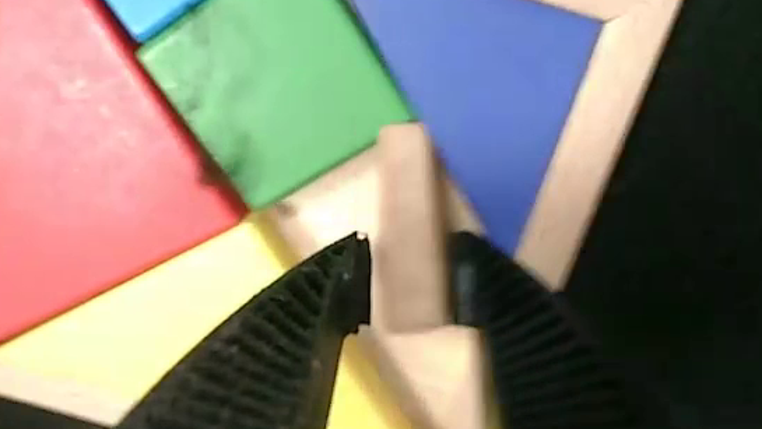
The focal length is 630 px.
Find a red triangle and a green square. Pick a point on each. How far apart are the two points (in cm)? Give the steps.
Red triangle: pixel (76, 151), depth ≈ 12.4 cm
Green square: pixel (271, 90), depth ≈ 11.7 cm
Difference across the image ≈ 4.1 cm
Depth difference = 12.4 − 11.7 = 0.7 cm
Distance = √(difference across the image² + depth difference²) = √(4.1² + 0.7²) = 4.2 cm
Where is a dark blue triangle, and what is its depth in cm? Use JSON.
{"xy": [480, 83], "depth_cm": 11.5}
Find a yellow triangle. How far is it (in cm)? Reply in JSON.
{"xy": [144, 327], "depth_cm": 13.7}
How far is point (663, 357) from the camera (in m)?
0.135
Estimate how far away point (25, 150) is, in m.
0.125
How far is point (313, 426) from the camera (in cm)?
9.3
